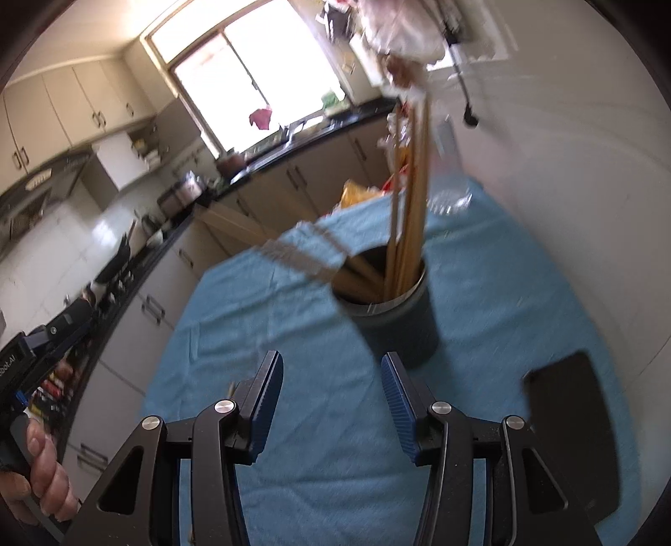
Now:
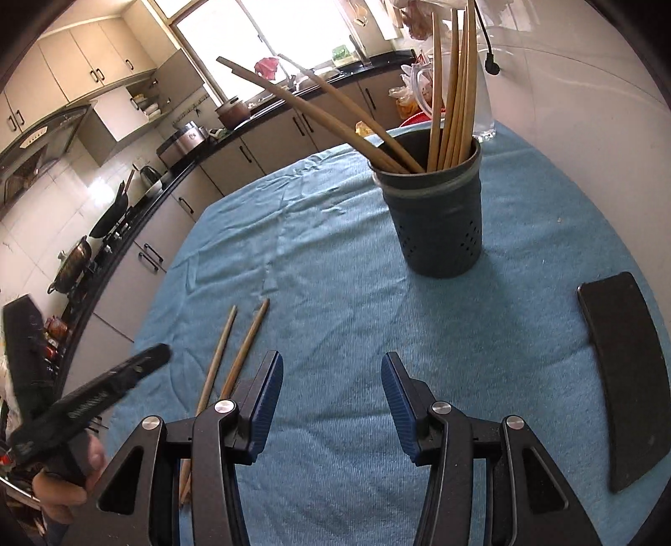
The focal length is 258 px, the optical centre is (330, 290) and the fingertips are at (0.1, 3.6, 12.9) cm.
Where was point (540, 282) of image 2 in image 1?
[490, 369]
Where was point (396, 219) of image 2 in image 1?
[356, 330]
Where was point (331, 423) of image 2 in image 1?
[308, 485]
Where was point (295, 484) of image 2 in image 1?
[283, 527]
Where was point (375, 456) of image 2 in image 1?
[340, 510]
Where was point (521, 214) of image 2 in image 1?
[482, 299]
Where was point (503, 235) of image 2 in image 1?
[462, 323]
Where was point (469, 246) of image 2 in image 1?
[421, 347]
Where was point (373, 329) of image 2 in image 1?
[342, 414]
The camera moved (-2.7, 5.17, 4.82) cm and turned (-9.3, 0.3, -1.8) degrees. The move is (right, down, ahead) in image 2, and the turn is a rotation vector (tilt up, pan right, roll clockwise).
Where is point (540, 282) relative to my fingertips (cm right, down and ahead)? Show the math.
Same point in image 1: (490, 369)
Lens distortion: too large to triangulate
Depth ≈ 15.7 cm
Right of the camera ≈ 17.0 cm
Down from the camera ≈ -0.7 cm
Offset = (right, down, depth) − fingertips = (17.0, -0.7, 15.7) − (0.1, 3.6, 12.9) = (16.9, -4.3, 2.8) cm
Would the fingertips close on that exact spot? no
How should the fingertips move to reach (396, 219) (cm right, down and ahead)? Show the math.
Same point in image 1: (356, 330)
Lens distortion: small
Without the rotation = (356, 330) rotated by (9.3, -0.3, 1.8) degrees = (354, 289)
Disparity in y = 289 − 219 = 70 px
Pixels from centre = 289 − 290 = -1 px
Depth = (focal length × move down − pixels from centre × move ahead) / disparity = (258 × 5.17 − (-1) × 4.82) / 70 = (1333.86 − (-4.82)) / 70 = 1338.68 / 70 = 19.1 cm
Right of the camera ≈ 5.1 cm
Down from the camera ≈ -5.5 cm
Offset = (right, down, depth) − fingertips = (5.1, -5.5, 19.1) − (0.1, 3.6, 12.9) = (5.0, -9.1, 6.2) cm
Would the fingertips close on that exact spot? no
